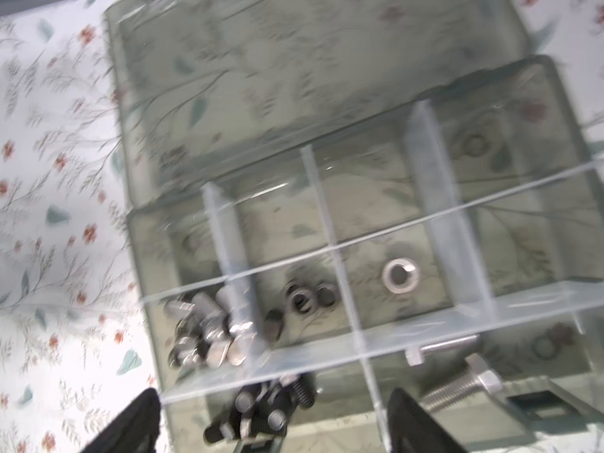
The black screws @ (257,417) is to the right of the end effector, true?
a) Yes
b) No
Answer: b) No
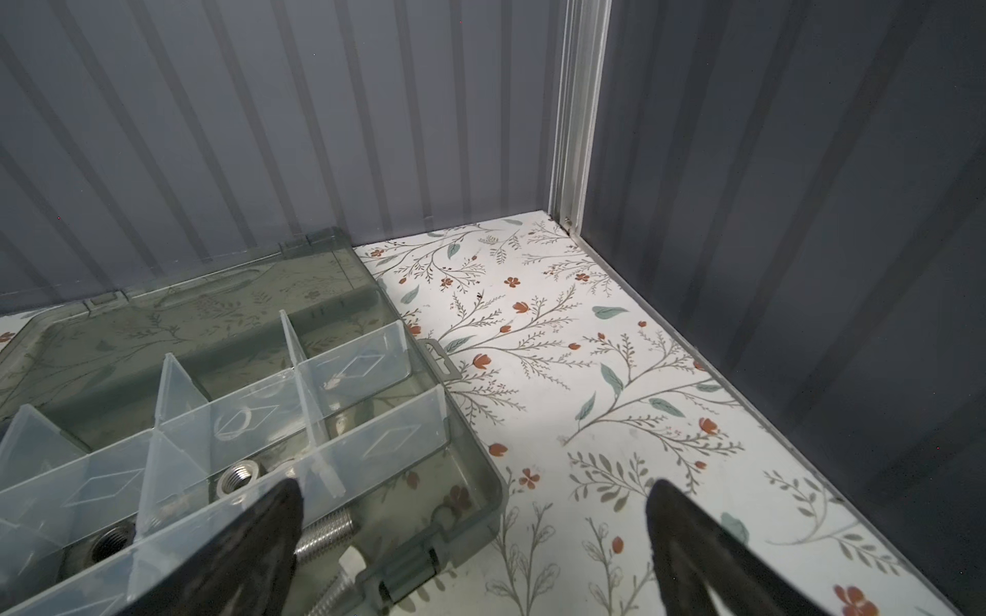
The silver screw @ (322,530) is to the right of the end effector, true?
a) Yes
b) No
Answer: b) No
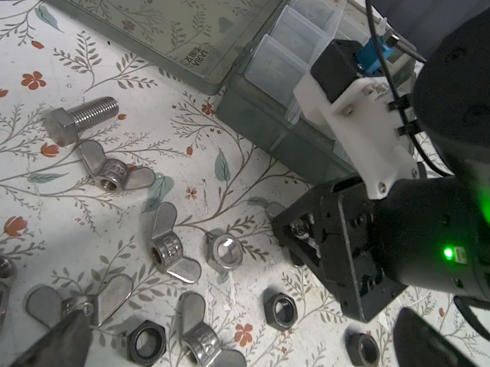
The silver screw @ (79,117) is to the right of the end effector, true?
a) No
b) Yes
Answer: a) No
